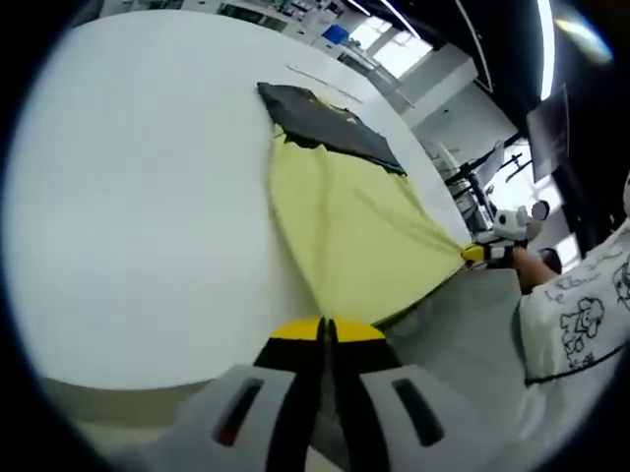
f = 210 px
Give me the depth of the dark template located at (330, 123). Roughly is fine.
approx. 34 cm
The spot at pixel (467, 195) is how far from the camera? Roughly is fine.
approx. 182 cm
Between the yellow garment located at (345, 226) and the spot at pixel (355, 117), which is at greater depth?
the spot at pixel (355, 117)
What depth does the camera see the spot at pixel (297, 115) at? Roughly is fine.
approx. 29 cm
